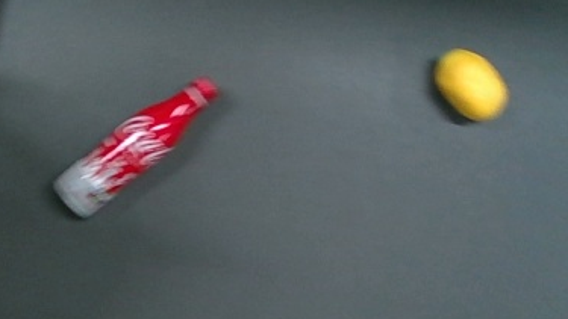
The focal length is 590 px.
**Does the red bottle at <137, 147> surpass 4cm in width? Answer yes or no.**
yes

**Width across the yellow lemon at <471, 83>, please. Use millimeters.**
Probably around 58mm.

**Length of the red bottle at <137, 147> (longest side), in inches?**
Roughly 7.8in at its longest.

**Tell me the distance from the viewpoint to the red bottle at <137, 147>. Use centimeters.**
Maybe 58.4cm.

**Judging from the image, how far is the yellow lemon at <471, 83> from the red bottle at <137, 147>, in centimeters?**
Approximately 35.3cm.

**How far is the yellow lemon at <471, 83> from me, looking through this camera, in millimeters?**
I'd estimate 608mm.

